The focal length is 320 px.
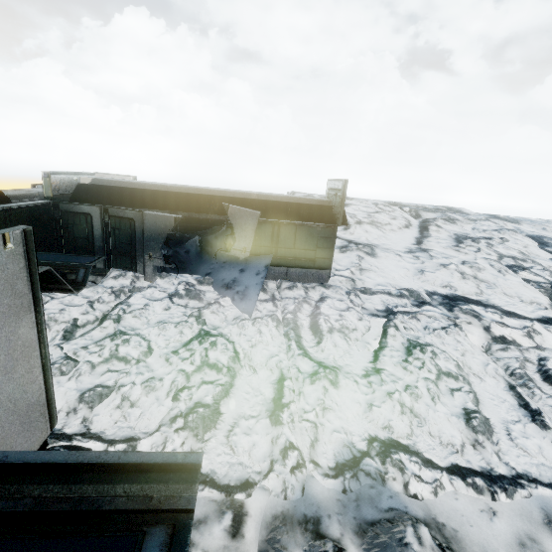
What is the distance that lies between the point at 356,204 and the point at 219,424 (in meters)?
24.1

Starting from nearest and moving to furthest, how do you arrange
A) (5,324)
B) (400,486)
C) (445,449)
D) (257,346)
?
(5,324), (400,486), (445,449), (257,346)

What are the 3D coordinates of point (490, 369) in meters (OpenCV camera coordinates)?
(6.38, 2.78, 9.45)

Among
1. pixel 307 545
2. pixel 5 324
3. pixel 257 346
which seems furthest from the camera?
pixel 257 346

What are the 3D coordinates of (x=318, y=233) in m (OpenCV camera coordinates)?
(1.70, -1.70, 12.77)

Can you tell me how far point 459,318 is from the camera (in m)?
11.8

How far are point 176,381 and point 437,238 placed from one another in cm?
1882

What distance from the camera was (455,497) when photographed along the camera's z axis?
5934mm

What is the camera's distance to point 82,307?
9.75 metres

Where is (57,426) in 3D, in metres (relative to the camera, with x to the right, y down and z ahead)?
(-4.44, 3.05, 6.41)

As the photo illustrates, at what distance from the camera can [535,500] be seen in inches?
239

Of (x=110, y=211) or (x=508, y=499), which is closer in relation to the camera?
(x=508, y=499)

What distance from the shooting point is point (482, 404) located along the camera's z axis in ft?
27.1

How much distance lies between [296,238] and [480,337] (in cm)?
738

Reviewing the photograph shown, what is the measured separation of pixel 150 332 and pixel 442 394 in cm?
812

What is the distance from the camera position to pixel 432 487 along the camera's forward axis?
6.00 meters

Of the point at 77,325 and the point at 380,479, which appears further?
the point at 77,325

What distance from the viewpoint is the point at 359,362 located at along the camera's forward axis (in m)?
9.20

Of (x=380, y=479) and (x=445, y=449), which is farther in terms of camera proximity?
(x=445, y=449)

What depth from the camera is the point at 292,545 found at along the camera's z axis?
15.7 feet

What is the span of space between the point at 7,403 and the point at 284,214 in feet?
35.3

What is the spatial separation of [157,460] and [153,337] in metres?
7.10

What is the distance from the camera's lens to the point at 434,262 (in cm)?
1668
